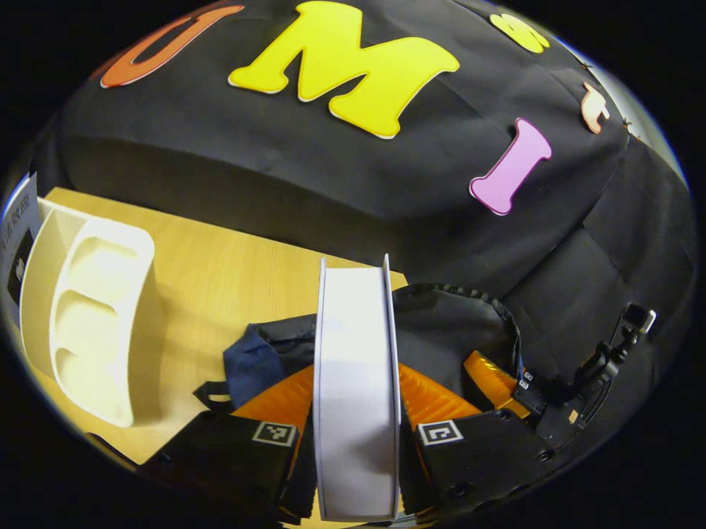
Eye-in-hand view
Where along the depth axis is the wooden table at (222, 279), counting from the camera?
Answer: Roughly 39.9 centimeters
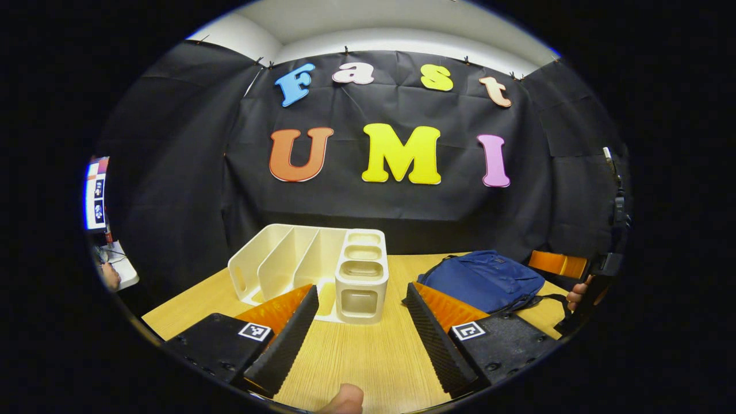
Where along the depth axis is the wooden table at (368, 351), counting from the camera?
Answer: Roughly 24.5 centimeters
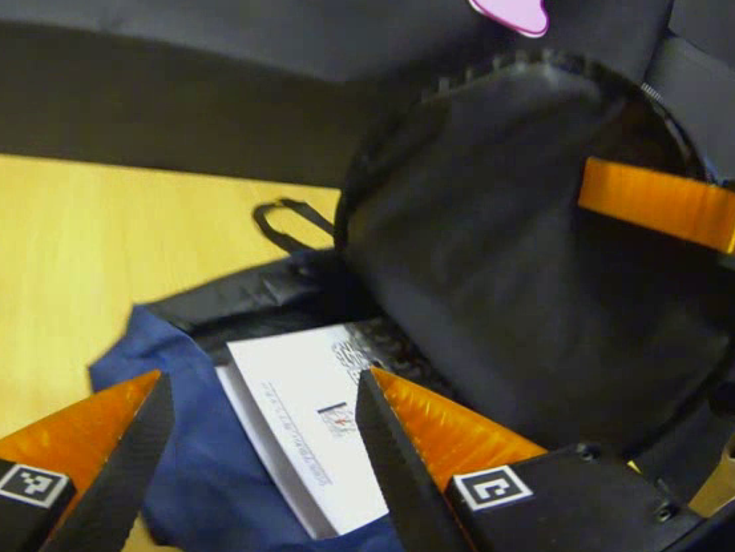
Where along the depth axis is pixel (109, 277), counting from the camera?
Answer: Roughly 31.3 centimeters
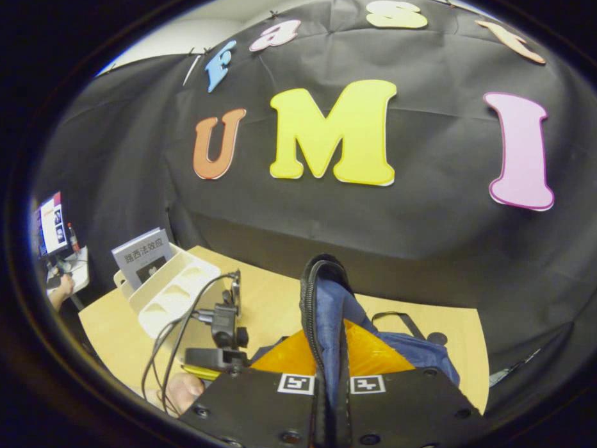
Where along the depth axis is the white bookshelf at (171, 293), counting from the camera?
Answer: Roughly 33.9 centimeters
